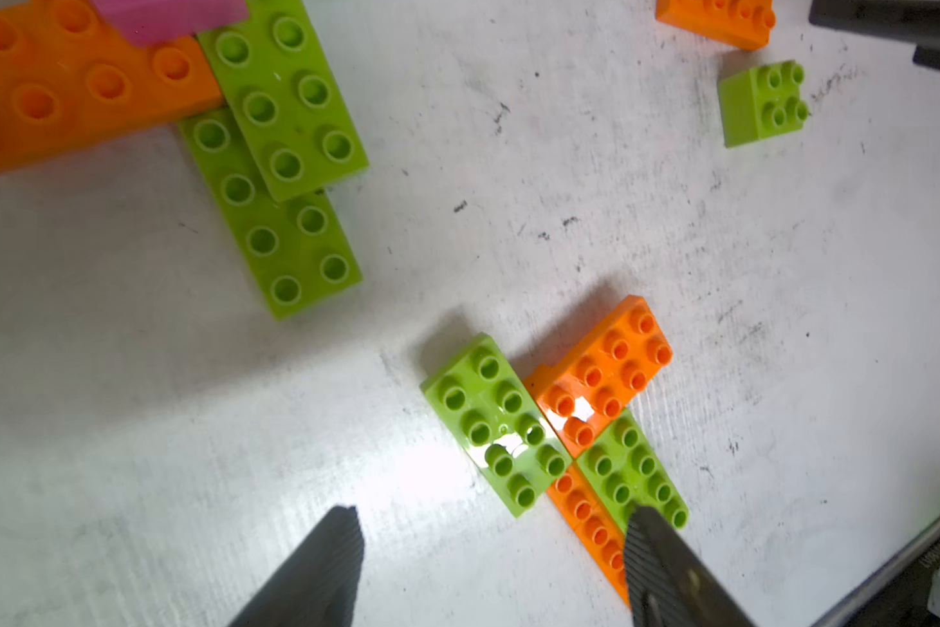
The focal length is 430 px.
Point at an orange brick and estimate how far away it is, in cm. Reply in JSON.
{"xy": [713, 0], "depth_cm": 19.5}
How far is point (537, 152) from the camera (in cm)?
18.2
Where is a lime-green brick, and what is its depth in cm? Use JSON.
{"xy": [288, 235], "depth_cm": 14.0}
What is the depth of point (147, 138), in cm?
13.4
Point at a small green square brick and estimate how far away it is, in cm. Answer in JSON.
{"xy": [477, 394], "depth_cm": 16.0}
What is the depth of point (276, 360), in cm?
15.1
